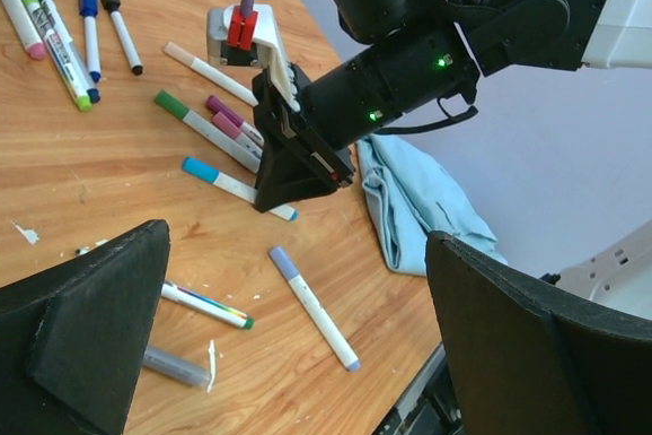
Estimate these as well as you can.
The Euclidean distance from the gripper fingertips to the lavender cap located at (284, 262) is 23.6 centimetres.
